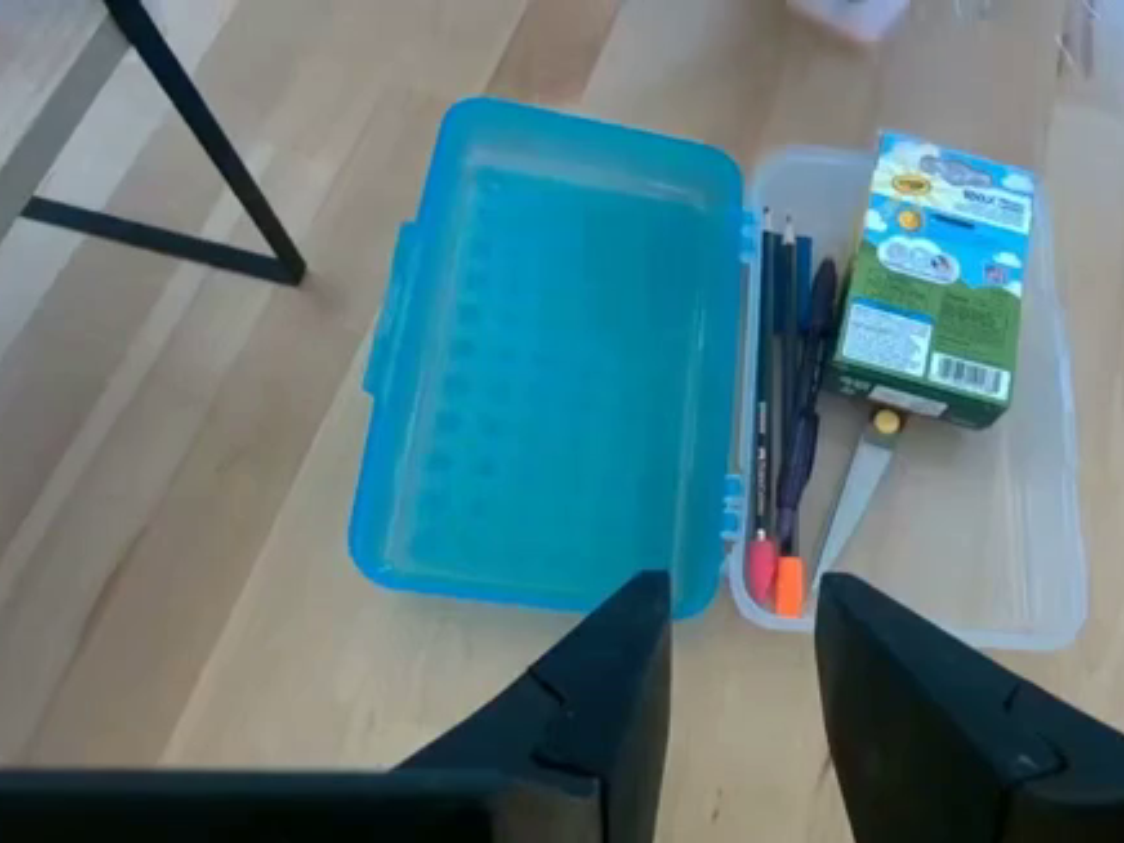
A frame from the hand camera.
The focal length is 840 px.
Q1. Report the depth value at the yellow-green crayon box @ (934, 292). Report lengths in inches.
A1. about 13.5 inches

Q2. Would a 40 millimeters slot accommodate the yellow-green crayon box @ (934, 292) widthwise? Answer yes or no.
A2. no

